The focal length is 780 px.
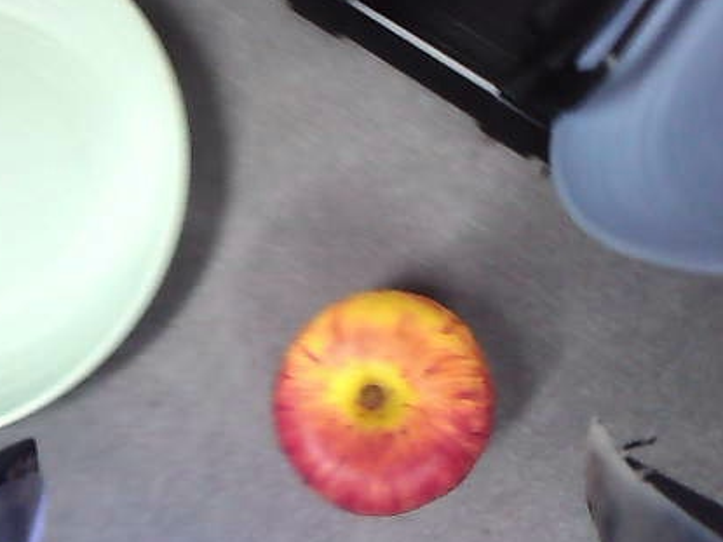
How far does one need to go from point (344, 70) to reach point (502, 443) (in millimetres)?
156

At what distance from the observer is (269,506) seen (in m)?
0.29

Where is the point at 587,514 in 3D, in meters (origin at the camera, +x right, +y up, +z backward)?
(0.035, -0.037, -0.121)

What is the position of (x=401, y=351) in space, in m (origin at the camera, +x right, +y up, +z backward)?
(0.012, -0.024, -0.232)

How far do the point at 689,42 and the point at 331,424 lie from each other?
18.6 centimetres

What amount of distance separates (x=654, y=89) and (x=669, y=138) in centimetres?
3.4

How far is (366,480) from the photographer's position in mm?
229

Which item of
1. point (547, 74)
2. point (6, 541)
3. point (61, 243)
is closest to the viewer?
point (6, 541)

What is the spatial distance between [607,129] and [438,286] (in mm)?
80

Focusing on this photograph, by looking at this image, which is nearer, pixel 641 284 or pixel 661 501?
pixel 661 501

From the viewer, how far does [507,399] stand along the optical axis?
29.4 centimetres

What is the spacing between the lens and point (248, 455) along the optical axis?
0.955ft

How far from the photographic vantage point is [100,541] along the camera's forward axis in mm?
286

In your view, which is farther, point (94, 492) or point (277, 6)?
point (277, 6)

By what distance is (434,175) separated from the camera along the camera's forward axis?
12.09 inches

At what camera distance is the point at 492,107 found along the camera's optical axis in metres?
0.29

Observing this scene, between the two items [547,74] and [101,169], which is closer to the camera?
[547,74]

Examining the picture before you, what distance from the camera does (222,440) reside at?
292 mm

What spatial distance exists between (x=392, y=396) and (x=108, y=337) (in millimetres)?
110

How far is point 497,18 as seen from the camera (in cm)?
31.2

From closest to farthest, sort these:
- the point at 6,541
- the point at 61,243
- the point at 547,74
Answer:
the point at 6,541
the point at 547,74
the point at 61,243

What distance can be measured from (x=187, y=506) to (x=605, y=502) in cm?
20.6

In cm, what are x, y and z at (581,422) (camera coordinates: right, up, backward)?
(8.1, -5.6, -29.2)
